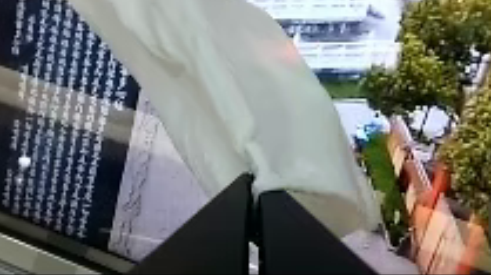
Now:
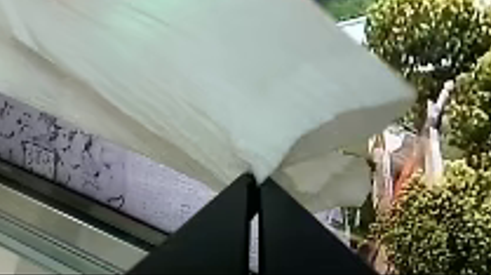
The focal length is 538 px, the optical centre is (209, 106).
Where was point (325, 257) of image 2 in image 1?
on the gripper
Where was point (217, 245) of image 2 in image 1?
on the gripper
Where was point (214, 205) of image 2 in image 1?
on the gripper
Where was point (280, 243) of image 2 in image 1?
on the gripper
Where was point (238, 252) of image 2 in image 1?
on the gripper
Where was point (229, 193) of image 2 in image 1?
on the gripper
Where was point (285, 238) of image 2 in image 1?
on the gripper
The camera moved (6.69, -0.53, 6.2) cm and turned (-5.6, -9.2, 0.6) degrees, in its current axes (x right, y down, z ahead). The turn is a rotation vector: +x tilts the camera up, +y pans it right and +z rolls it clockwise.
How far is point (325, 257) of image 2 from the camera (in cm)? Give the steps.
Match in image 1: it moves with the camera, so can't triangulate
Estimated depth ≈ 11.0 cm
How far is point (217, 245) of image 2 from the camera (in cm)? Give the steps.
Match in image 1: it moves with the camera, so can't triangulate
Estimated depth ≈ 11.5 cm
